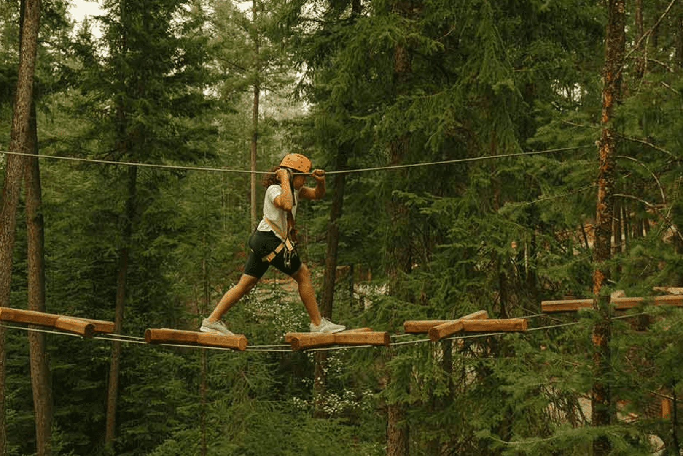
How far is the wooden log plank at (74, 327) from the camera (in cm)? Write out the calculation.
Endpoints: (55, 320), (93, 331)
Real size ≈ 35.9 cm
Size in the image = sqrt((93 - 55)^2 + (331 - 320)^2) = 40 px
Focal length ≈ 610 px
Depth = focal length * real size / size in the image = 610 * 35.9 / 40 = 547.5 cm
